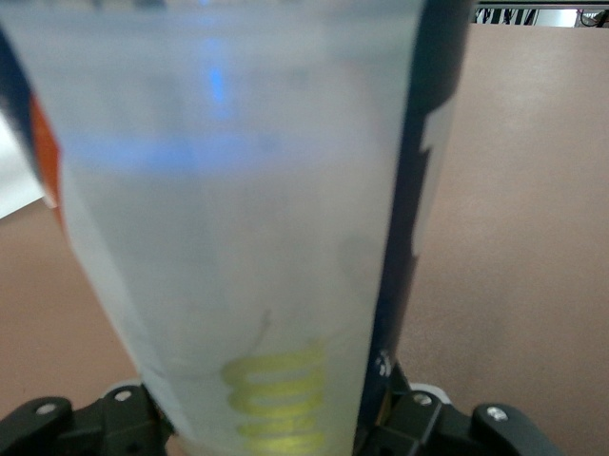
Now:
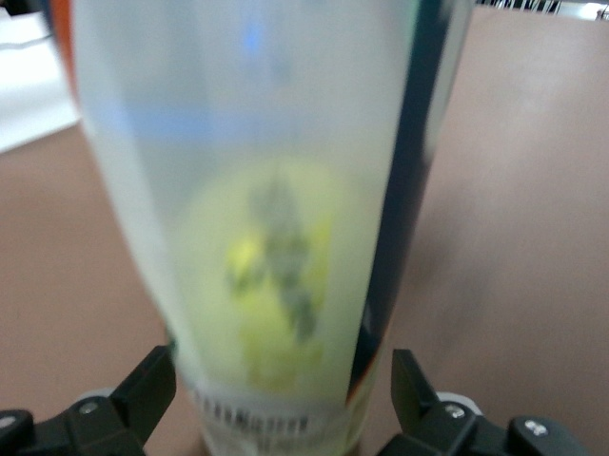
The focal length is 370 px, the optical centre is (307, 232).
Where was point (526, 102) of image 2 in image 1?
[508, 121]
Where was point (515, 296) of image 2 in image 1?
[507, 332]
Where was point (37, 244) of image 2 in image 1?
[39, 314]
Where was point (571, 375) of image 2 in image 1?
[568, 415]
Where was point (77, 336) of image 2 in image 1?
hidden
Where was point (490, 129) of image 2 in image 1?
[474, 154]
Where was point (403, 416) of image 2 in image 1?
on the gripper
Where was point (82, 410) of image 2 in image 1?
on the gripper
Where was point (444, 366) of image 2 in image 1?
hidden
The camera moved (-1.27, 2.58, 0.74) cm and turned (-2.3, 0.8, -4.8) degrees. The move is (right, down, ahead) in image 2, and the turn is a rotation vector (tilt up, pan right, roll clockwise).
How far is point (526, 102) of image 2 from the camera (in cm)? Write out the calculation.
In image 1: (508, 121)
Lens distortion: small
With the camera's turn undone = (508, 121) rotated by (2.3, -0.8, 4.8) degrees = (513, 123)
Disparity in y = 123 − 102 = 21 px
Pixels from centre = 123 − 232 = -109 px
Depth = (focal length × move down − pixels from centre × move ahead) ÷ disparity = (370 × 2.58 − (-109) × 0.74) ÷ 21 = (954.6 − (-80.66)) ÷ 21 = 1035.26 ÷ 21 = 49.3 cm
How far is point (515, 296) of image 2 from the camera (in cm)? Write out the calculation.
In image 1: (507, 332)
Lens distortion: small
With the camera's turn undone = (507, 332) rotated by (2.3, -0.8, 4.8) degrees = (490, 331)
Disparity in y = 331 − 296 = 35 px
Pixels from centre = 331 − 232 = 99 px
Depth = (focal length × move down − pixels from centre × move ahead) ÷ disparity = (370 × 2.58 − 99 × 0.74) ÷ 35 = (954.6 − 73.26) ÷ 35 = 881.34 ÷ 35 = 25.2 cm
